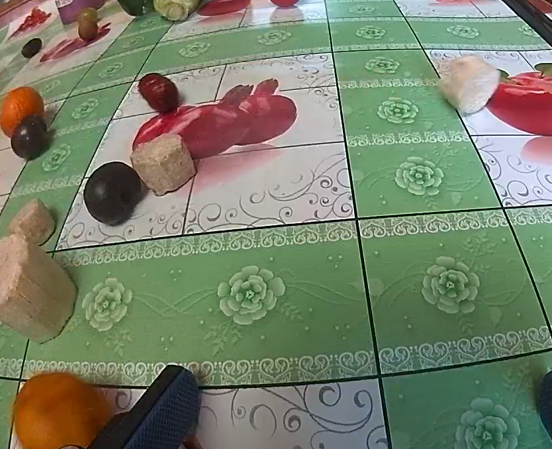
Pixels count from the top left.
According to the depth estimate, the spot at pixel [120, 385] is 120mm from the camera.
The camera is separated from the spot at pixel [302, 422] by 103mm.
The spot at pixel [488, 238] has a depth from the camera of 131mm.
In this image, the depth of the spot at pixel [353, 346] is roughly 115mm.
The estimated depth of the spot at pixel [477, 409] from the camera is 94mm.
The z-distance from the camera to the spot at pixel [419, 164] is 161mm.
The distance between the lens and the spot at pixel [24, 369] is 130mm.
